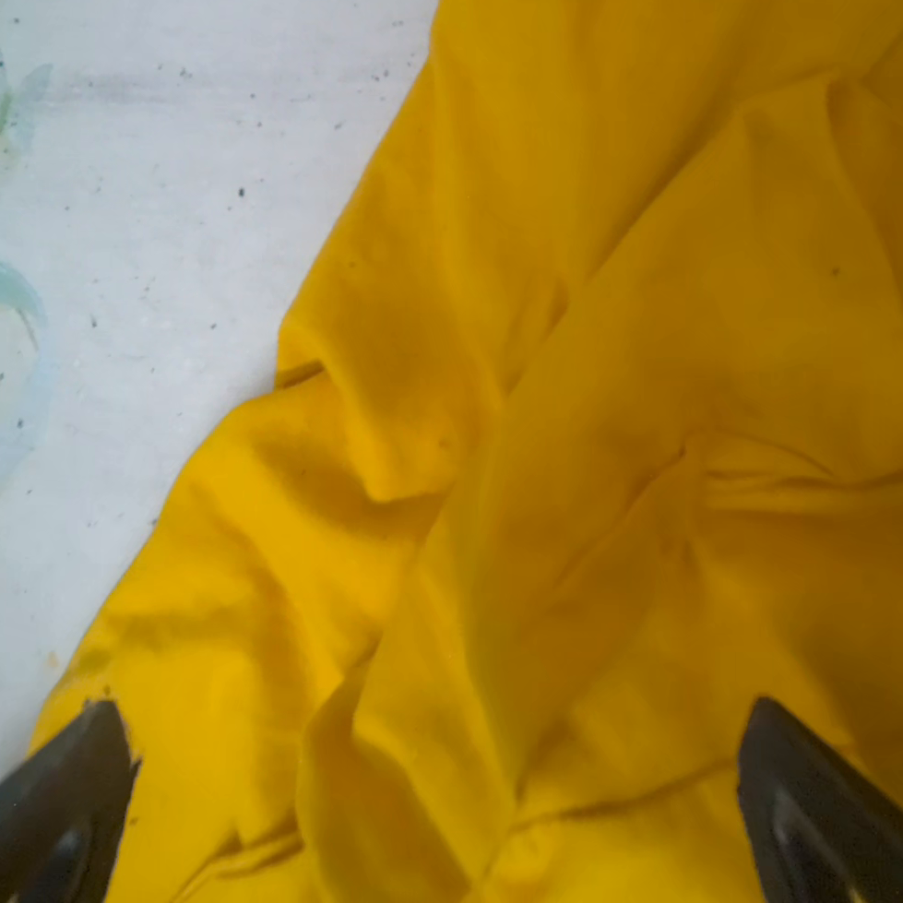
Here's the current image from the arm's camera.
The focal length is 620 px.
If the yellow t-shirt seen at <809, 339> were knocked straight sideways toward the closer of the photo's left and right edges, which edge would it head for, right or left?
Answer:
right
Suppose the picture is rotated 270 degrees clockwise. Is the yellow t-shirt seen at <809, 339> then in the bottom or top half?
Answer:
top
